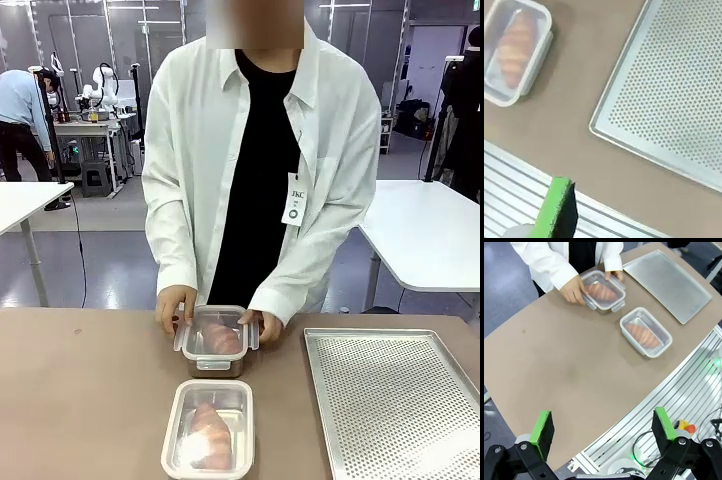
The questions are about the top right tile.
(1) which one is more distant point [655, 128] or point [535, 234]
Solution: Point [655, 128].
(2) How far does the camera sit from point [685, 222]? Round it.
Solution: 24 inches.
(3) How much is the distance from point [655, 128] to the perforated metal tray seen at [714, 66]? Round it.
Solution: 6 inches.
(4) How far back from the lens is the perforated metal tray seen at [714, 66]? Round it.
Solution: 24 inches.
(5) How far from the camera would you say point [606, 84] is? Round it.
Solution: 26 inches.
